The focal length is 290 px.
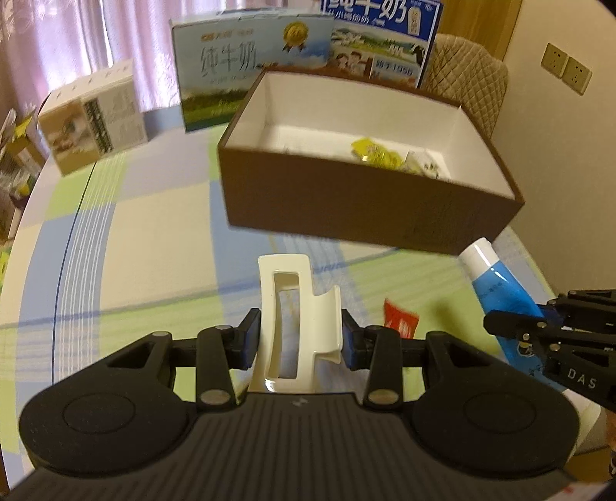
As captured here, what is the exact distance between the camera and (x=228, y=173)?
0.273 meters

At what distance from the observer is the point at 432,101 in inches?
15.91

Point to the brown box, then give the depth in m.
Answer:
[370, 208], 0.294 m

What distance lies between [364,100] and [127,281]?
440mm

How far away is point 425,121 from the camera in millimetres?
438

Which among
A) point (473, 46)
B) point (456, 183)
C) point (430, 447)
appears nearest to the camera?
point (430, 447)

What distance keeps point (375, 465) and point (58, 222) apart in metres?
0.486

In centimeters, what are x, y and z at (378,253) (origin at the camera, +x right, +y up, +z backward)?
(9.5, -0.8, -34.4)

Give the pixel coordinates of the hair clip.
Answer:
(297, 324)

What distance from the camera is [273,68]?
395 millimetres

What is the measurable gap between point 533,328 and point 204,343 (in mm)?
237

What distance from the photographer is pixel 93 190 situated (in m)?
0.366

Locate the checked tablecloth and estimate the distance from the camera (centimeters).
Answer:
[154,239], 32.7 centimeters

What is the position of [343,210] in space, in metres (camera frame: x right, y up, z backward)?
(0.045, 0.038, -0.303)

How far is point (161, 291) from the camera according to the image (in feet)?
0.948

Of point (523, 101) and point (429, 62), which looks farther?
point (523, 101)

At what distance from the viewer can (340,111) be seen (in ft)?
1.475

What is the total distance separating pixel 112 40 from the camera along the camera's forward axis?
828mm

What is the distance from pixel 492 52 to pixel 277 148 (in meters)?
0.785

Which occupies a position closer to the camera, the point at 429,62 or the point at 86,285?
the point at 86,285
